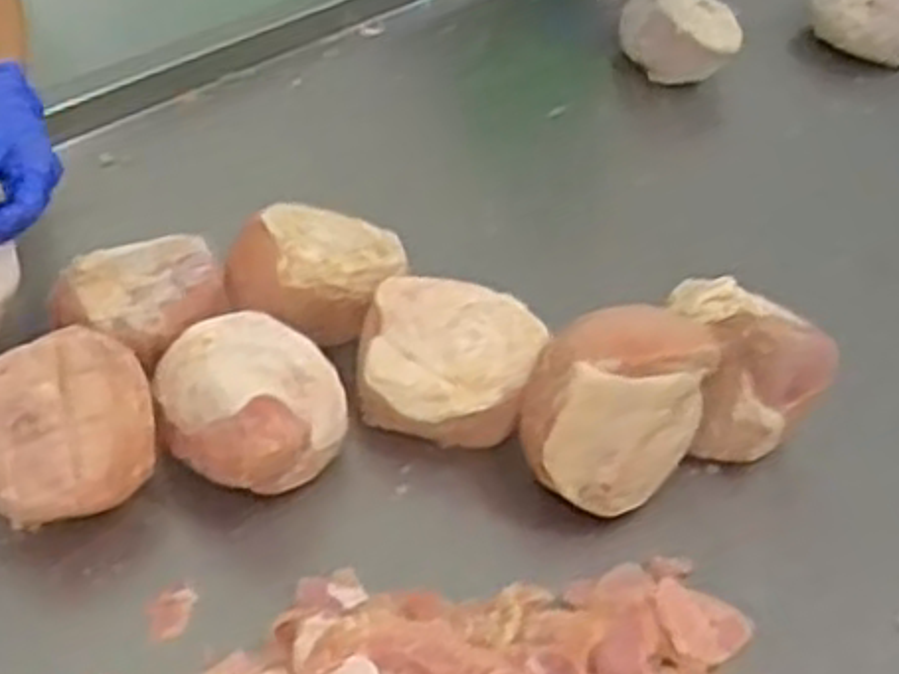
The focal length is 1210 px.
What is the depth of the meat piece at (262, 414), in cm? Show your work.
Opposite edges: (154, 402), (347, 402)
Real span ≈ 13.2 cm
Span in the image = 347 − 154 = 193 px
Distance from the camera = focal length × real span ÷ span in the image = 1210 × 13.2 ÷ 193 = 82.8 cm
